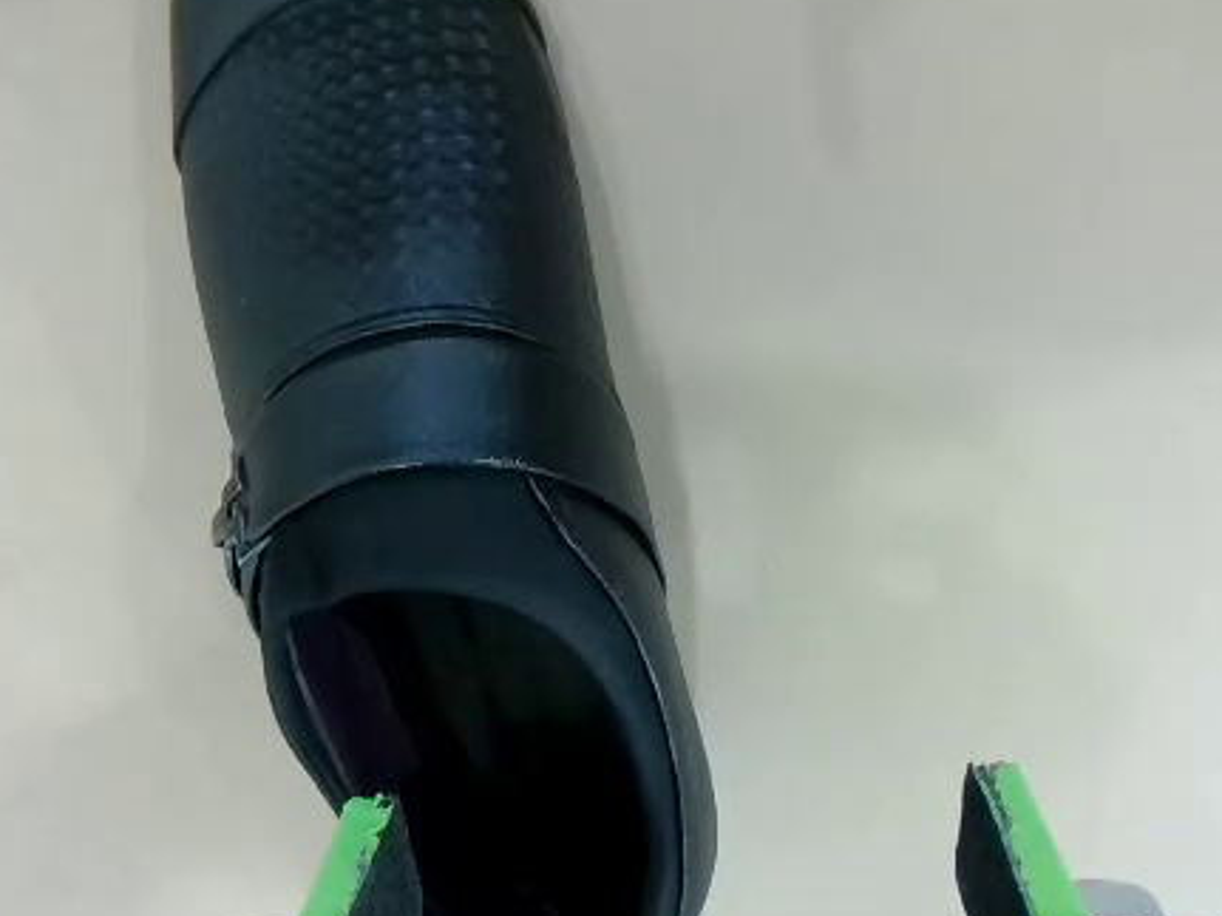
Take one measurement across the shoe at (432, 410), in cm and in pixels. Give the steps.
Actual size ≈ 6.7 cm
Edge pixels: (234, 455), (611, 371)
Size in the image = √((611 − 234)² + (455 − 371)²) = 386 px
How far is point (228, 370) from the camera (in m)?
0.18
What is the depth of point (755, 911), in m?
0.28
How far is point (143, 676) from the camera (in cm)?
27.1
